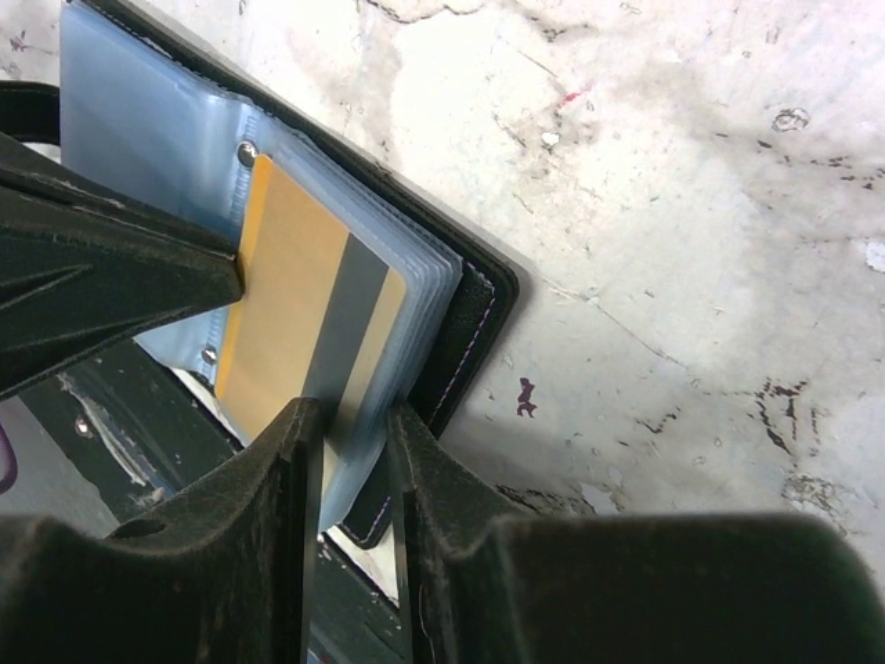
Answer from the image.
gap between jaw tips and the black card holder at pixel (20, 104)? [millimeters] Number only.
148
